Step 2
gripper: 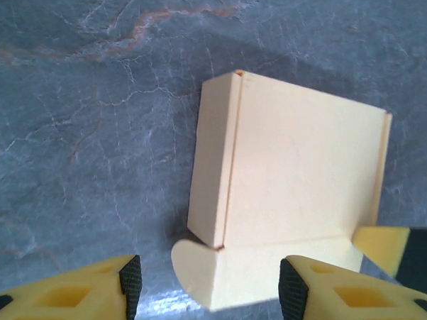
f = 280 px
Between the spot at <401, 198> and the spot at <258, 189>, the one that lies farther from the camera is the spot at <401, 198>.
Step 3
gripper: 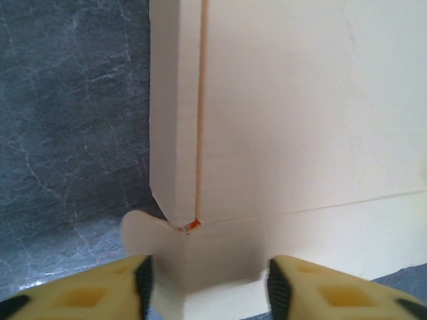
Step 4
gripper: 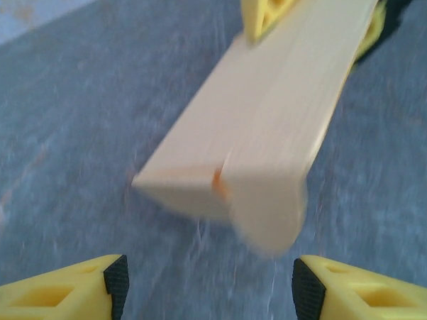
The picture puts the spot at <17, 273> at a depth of 7.8 inches.
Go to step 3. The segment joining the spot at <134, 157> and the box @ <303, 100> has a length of 2.6 inches.
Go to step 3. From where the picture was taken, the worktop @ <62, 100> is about 3.8 inches away.
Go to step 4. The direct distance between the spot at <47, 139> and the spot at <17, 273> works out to 5.4 inches.
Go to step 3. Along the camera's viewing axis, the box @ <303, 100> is 3.5 inches out.
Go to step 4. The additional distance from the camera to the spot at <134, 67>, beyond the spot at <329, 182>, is 4.7 inches.
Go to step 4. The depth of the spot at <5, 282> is 7.7 inches.
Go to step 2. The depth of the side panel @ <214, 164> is 6.6 inches.
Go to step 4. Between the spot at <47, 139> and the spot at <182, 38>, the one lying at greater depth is the spot at <182, 38>.
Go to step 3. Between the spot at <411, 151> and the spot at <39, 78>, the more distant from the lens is the spot at <411, 151>.
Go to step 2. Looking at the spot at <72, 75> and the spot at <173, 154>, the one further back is the spot at <173, 154>.
